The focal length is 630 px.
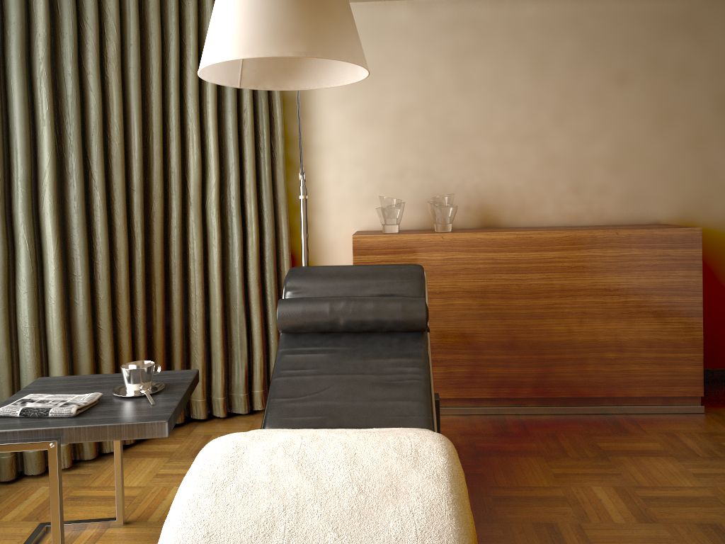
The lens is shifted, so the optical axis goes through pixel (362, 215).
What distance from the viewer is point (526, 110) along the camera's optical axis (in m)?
3.44

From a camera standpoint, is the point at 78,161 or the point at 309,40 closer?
the point at 309,40

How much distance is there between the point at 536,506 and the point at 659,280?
136cm

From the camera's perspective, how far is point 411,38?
136 inches

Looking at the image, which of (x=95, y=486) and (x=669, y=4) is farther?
(x=669, y=4)

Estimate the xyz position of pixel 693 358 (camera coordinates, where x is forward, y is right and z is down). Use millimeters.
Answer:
(2999, 1587, 682)

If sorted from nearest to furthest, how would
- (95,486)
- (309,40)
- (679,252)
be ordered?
(309,40) < (95,486) < (679,252)

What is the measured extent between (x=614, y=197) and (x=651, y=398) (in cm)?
106

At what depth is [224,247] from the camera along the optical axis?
3139 millimetres

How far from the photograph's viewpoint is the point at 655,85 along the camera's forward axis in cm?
340

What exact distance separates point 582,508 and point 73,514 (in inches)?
69.5

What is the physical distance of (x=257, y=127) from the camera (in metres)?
3.23

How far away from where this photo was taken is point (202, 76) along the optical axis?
5.46 feet

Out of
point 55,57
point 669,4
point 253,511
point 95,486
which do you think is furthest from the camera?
point 669,4

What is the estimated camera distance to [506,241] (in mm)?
3031

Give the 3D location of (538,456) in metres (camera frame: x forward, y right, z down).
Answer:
(2.57, 0.72, 0.99)

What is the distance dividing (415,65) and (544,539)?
240 cm

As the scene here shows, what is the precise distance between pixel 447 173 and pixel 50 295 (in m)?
2.05

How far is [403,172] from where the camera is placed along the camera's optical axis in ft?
11.4

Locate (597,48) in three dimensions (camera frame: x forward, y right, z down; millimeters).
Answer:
(3410, 1284, -911)

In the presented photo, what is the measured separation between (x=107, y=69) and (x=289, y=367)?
1.51 m

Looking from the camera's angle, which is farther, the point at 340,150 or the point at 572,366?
the point at 340,150

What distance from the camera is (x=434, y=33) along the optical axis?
346cm
